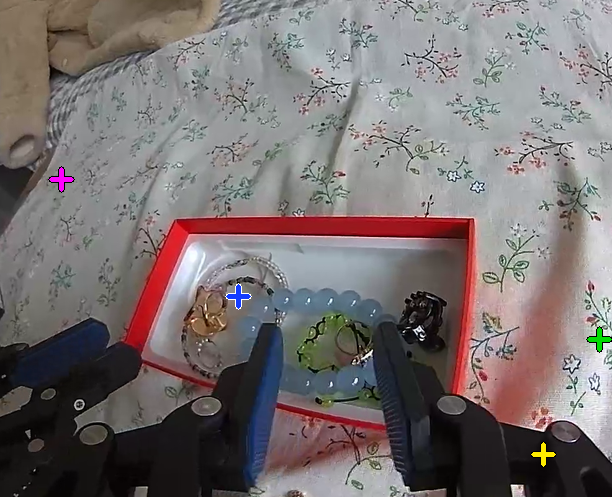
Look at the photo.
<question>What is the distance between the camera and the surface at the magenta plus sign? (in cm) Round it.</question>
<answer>49 centimeters</answer>
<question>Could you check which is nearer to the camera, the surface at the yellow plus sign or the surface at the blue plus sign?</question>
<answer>The surface at the yellow plus sign</answer>
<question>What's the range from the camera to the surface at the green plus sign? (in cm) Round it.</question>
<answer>15 centimeters</answer>
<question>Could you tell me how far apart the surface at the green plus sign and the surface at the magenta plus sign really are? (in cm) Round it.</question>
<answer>64 centimeters</answer>
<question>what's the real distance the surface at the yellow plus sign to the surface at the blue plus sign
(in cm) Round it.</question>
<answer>18 centimeters</answer>
